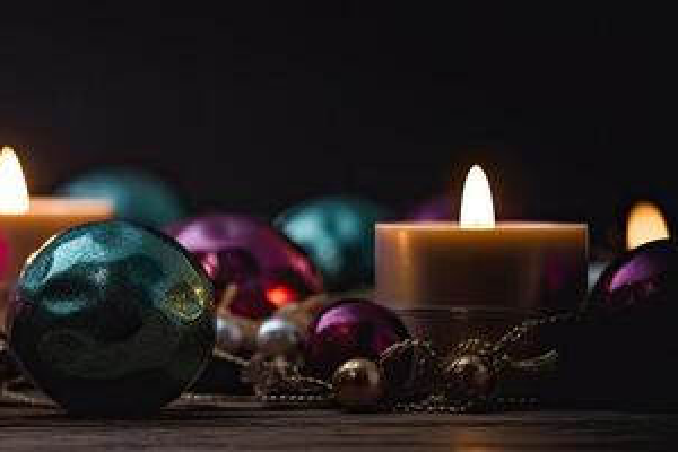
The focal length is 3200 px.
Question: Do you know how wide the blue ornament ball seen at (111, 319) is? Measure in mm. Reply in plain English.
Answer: The blue ornament ball seen at (111, 319) measures 61 mm across.

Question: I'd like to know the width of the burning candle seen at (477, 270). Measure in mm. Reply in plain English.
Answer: To fit around the burning candle seen at (477, 270), the fingers should spread 66 mm.

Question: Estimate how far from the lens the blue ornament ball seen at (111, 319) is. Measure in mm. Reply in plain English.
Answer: Judging by eye, the blue ornament ball seen at (111, 319) is 960 mm from the camera.

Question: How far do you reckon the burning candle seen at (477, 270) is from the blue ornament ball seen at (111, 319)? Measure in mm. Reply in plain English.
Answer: Between the burning candle seen at (477, 270) and the blue ornament ball seen at (111, 319), the distance is 123 mm.

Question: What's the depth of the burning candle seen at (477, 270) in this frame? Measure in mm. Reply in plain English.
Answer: The distance between the lens and the burning candle seen at (477, 270) is 999 mm.

